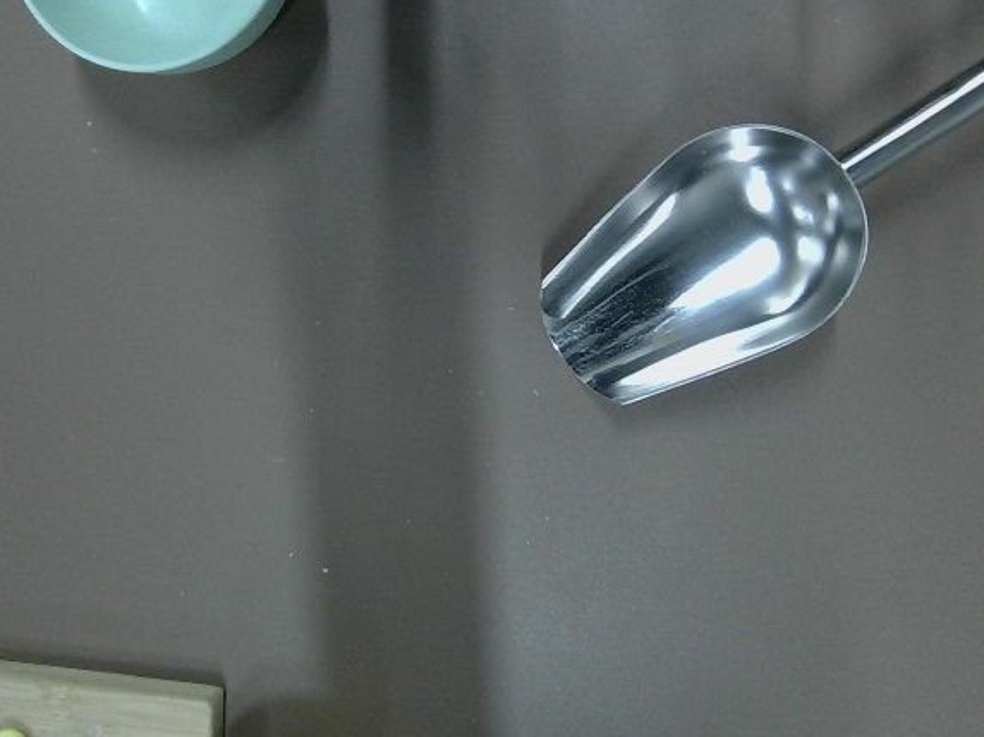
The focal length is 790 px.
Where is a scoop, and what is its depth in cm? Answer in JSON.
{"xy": [713, 263], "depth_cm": 36.2}
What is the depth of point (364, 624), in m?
0.409
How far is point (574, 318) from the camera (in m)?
0.379
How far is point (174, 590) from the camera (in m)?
0.420
